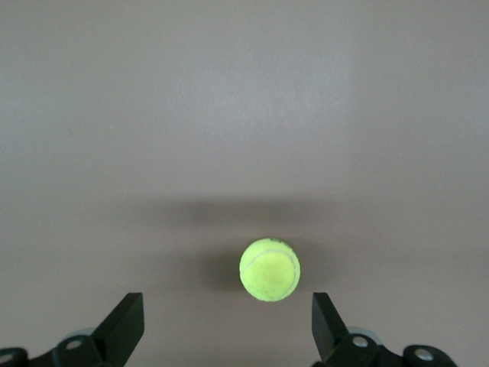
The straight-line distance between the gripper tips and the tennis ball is 14.4 cm.
